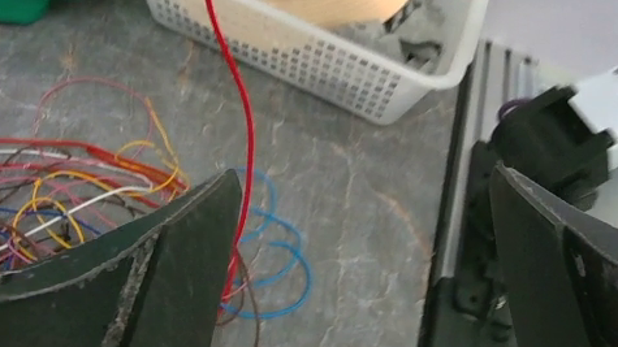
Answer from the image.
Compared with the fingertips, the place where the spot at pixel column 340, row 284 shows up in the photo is lower.
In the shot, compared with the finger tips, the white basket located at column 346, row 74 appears higher.
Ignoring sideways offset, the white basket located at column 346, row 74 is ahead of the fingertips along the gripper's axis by 25.1 centimetres.
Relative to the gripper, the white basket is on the left.
